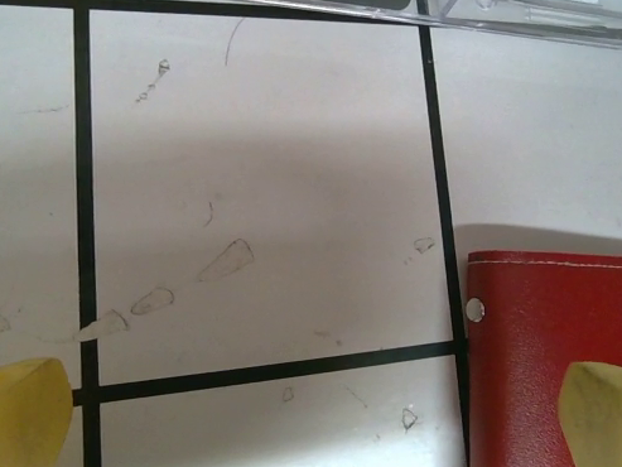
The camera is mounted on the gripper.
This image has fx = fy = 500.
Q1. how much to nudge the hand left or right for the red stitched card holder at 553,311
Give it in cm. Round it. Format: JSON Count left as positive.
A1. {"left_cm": -7}

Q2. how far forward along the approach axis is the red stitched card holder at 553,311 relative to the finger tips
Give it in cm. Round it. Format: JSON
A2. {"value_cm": 4}

